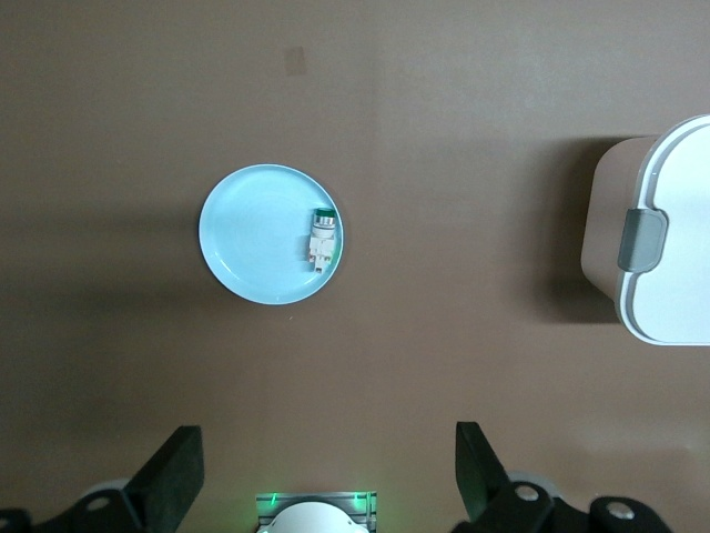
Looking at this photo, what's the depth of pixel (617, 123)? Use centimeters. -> ~54.0 centimeters
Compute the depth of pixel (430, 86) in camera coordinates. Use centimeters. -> ~52.1 centimeters
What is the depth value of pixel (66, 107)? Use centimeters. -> ~51.7 centimeters
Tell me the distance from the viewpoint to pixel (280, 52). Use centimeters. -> ~50.5 centimeters
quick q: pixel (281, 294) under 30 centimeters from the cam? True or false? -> false
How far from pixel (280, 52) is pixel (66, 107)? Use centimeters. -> ~26.9 centimeters
